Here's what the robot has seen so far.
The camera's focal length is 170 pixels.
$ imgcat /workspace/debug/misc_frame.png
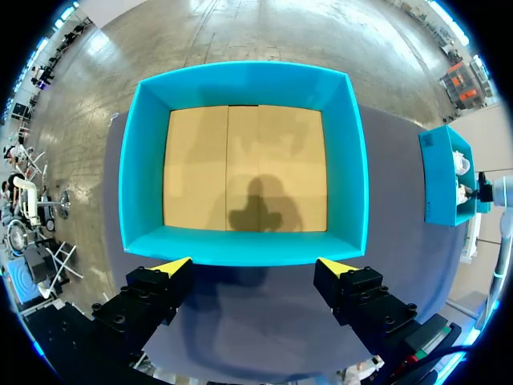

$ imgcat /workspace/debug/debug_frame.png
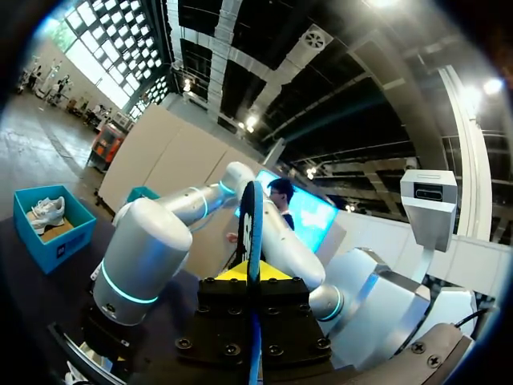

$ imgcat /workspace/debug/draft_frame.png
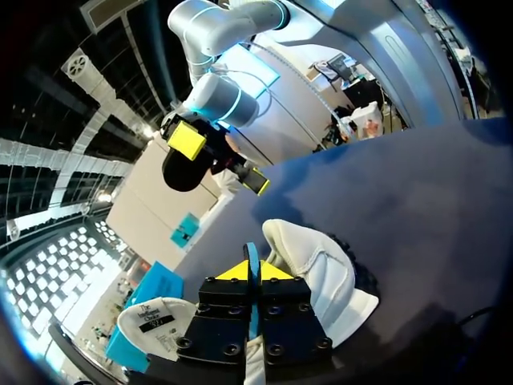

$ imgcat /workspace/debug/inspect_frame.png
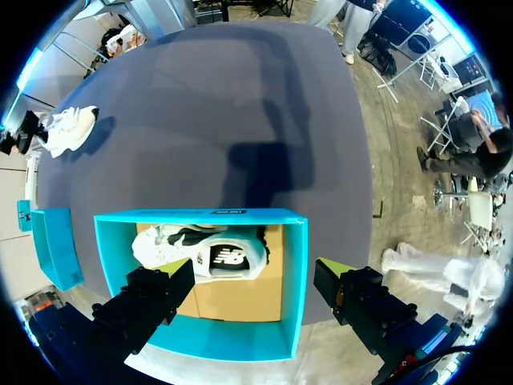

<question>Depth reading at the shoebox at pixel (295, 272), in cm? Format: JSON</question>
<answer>{"value_cm": 24.7}</answer>
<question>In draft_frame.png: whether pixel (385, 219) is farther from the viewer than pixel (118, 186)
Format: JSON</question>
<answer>{"value": false}</answer>
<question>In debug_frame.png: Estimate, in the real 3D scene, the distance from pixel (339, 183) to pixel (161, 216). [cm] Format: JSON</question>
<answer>{"value_cm": 771.0}</answer>
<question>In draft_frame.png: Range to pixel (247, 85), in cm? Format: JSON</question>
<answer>{"value_cm": 150.0}</answer>
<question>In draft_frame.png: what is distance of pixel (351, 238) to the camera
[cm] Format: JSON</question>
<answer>{"value_cm": 18.9}</answer>
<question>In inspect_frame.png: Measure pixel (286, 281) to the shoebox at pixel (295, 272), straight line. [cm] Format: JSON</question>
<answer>{"value_cm": 8.7}</answer>
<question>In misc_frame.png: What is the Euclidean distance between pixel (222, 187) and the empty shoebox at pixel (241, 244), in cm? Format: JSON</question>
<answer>{"value_cm": 13.0}</answer>
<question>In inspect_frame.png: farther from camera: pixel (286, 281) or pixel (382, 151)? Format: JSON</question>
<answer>{"value": "pixel (382, 151)"}</answer>
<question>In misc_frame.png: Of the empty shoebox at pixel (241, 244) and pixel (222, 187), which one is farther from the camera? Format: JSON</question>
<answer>{"value": "pixel (222, 187)"}</answer>
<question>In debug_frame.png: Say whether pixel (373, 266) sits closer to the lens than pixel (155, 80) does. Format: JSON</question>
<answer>{"value": true}</answer>
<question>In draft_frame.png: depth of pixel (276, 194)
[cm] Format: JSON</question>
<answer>{"value_cm": 49.9}</answer>
